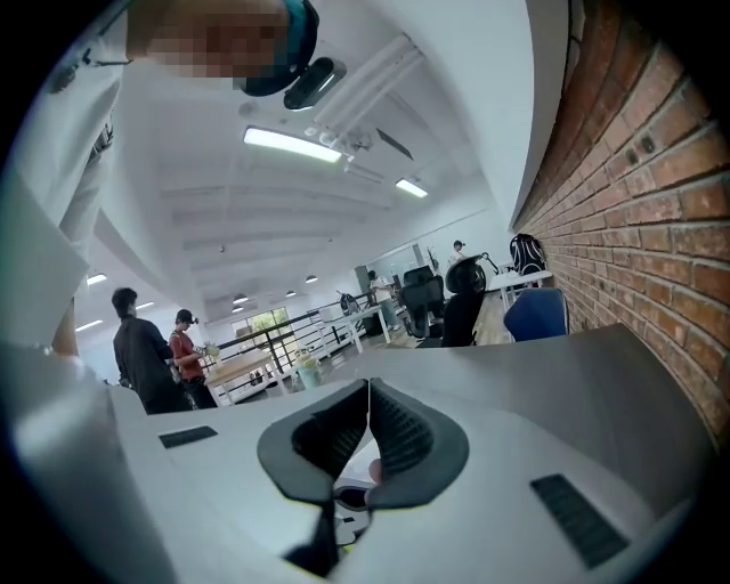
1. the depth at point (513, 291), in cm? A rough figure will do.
Depth: 144 cm.
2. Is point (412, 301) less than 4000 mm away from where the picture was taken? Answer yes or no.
yes
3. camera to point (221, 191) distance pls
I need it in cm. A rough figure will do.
Somewhere near 218 cm.
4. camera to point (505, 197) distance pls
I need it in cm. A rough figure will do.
Maybe 163 cm.
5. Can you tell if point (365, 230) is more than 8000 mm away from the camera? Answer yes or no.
no
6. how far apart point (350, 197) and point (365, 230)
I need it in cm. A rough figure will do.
It's about 182 cm.
